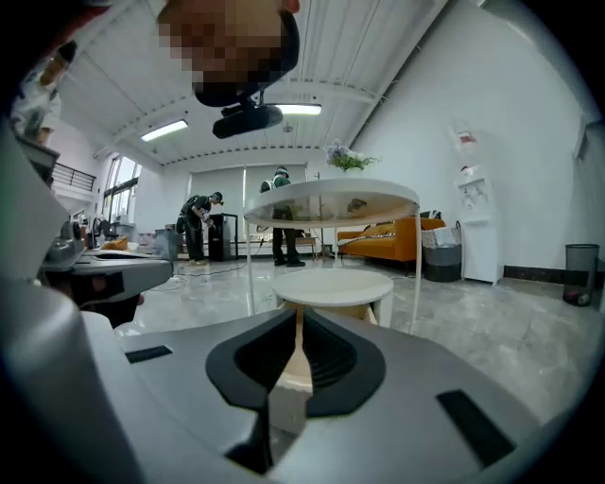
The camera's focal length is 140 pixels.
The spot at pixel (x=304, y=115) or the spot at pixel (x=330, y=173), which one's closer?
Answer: Closer: the spot at pixel (x=304, y=115)
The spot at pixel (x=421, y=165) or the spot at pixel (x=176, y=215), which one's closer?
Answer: Closer: the spot at pixel (x=421, y=165)
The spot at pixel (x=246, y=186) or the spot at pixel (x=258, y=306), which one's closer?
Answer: Closer: the spot at pixel (x=258, y=306)
